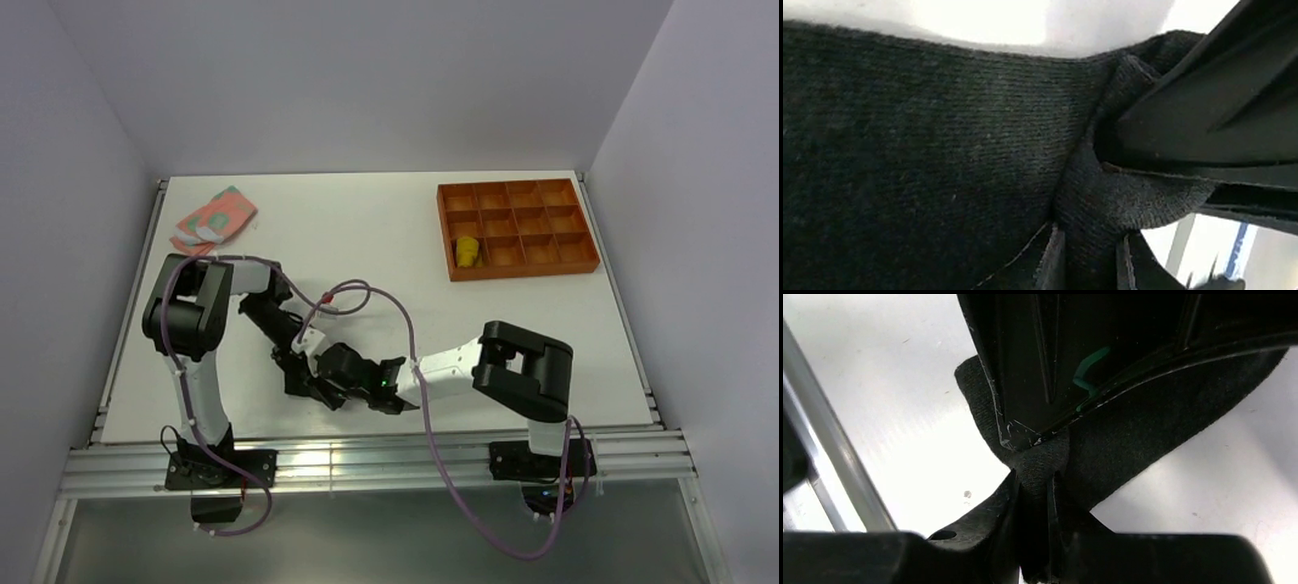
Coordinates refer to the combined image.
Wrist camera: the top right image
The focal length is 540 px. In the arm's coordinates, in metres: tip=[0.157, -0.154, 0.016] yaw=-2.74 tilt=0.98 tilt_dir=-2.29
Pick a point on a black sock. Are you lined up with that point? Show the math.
Black sock: pixel (858, 175)
Spot straight below the gripper: (1056, 211)
Gap right in the picture ≈ -0.056 m
Gap up in the picture ≈ 0.041 m
Picture right, in the arm's axes = (cos(yaw), sin(yaw)) = (cos(-2.74), sin(-2.74)) = (-0.920, -0.391)
Picture up, in the arm's axes = (-sin(yaw), cos(yaw)) = (0.391, -0.920)
Move = gap right × picture right + gap up × picture up = -0.056 × (-0.920, -0.391) + 0.041 × (0.391, -0.920) = (0.068, -0.016) m
Target = tip + move = (0.157, -0.154) + (0.068, -0.016) = (0.225, -0.170) m
Length of the move = √(0.068² + (-0.016)²) = 0.070 m
Lined up (within 0.02 m)? 0.070 ≥ 0.02, so no
